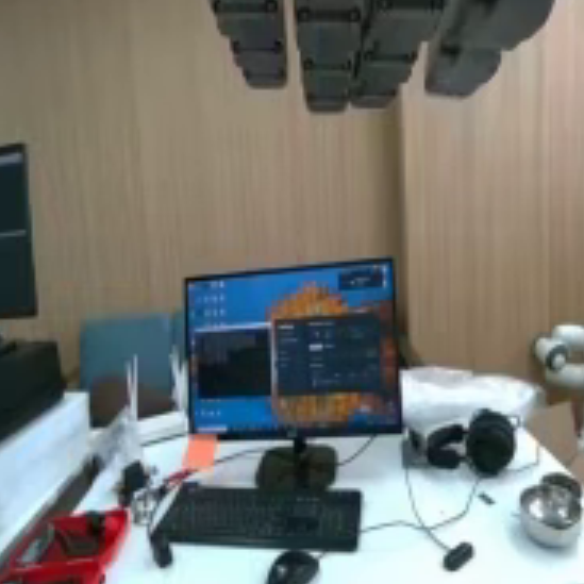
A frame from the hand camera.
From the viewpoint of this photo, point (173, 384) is 2.53 m away.
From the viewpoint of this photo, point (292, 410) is 1.10 m away.
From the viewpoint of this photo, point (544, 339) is 2.48 m away.
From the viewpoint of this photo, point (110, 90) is 2.70 m away.
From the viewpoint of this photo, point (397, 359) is 1.06 m away.
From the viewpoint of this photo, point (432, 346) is 2.58 m away.
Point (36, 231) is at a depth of 2.79 m.
